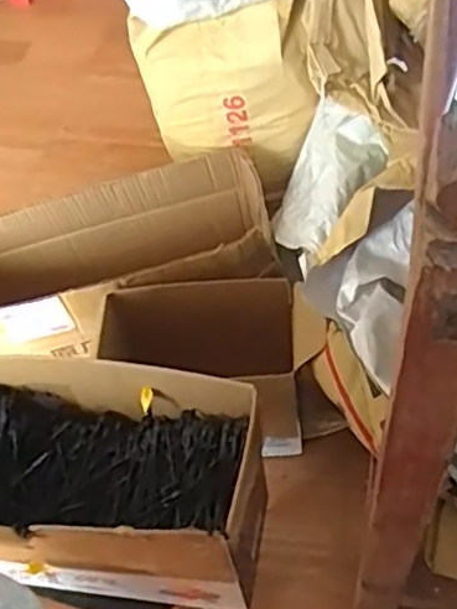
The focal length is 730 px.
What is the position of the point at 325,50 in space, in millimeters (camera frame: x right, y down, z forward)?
(116, -301, 870)

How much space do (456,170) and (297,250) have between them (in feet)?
2.168

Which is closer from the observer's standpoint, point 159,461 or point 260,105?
point 159,461

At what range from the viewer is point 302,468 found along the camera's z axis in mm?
1041

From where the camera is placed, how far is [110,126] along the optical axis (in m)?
1.605

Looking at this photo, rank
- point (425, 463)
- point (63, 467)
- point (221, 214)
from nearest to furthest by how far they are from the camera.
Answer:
1. point (425, 463)
2. point (63, 467)
3. point (221, 214)

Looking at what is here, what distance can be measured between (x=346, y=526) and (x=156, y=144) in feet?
2.998

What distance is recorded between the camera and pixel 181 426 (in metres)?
0.680

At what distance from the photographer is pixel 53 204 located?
1.093 metres

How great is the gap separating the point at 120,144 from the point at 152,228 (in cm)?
43.9

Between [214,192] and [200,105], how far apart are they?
5.56 inches

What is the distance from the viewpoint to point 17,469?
69.9cm

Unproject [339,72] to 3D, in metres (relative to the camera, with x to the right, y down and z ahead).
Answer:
(0.133, -0.273, 0.864)

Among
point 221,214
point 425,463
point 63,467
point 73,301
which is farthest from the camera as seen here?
point 221,214

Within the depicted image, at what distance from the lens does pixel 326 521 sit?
0.989m

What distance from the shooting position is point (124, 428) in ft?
2.398

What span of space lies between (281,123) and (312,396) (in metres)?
0.408

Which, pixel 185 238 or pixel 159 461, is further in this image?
pixel 185 238

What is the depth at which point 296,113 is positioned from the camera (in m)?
1.073

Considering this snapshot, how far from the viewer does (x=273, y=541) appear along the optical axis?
98.8 centimetres

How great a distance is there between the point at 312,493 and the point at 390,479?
542 millimetres

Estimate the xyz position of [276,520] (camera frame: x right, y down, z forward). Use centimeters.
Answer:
(6.8, 30.4, 100.4)
